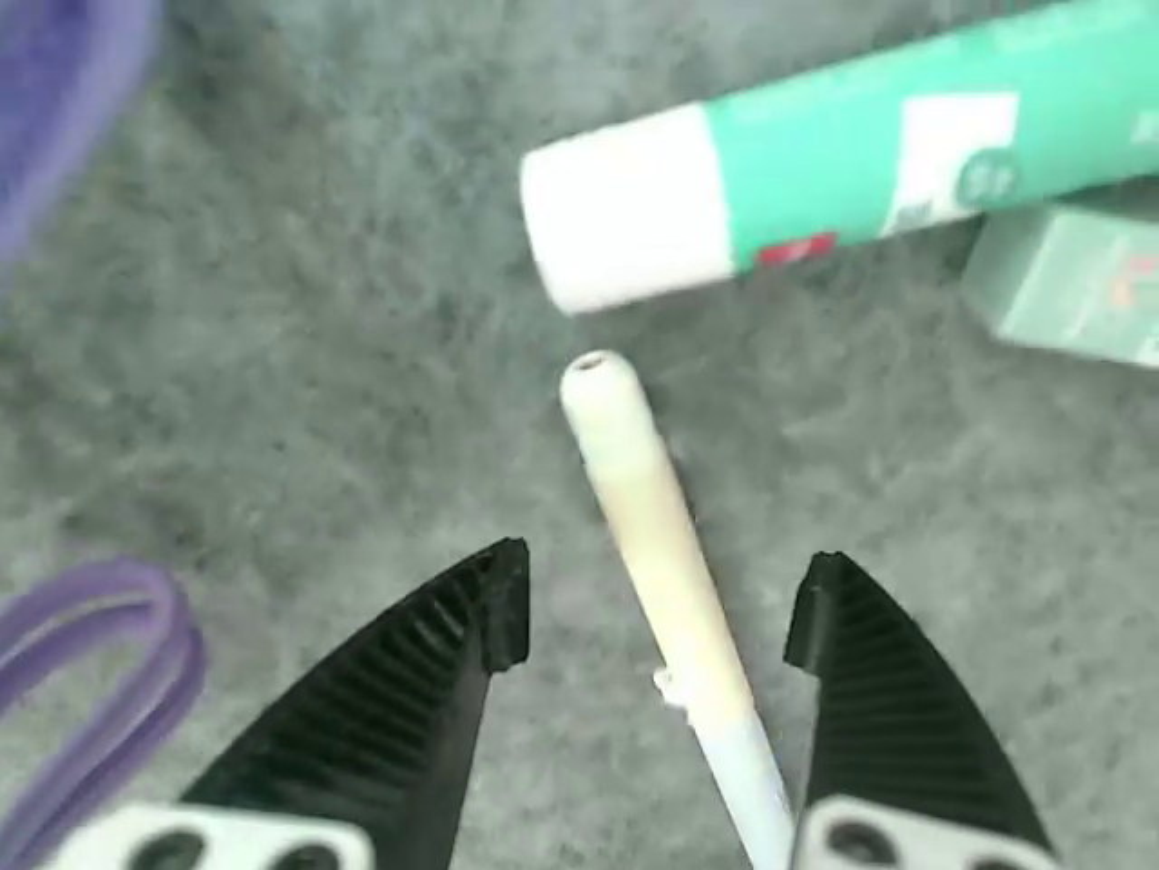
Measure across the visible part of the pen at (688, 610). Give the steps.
Real size: about 1.2 cm
Edges: (649, 624), (720, 600)
Size in the image = sqrt((720 - 649)^2 + (624 - 600)^2) = 75 px
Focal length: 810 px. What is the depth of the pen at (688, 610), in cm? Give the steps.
Depth = focal length * real size / size in the image = 810 * 1.2 / 75 = 13.0 cm
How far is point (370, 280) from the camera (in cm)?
11.4
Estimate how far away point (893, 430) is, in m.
0.122
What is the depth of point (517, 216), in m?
0.109
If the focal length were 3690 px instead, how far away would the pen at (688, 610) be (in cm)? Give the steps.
Depth = focal length * real size / size in the image = 3690 * 1.2 / 75 = 59.0 cm
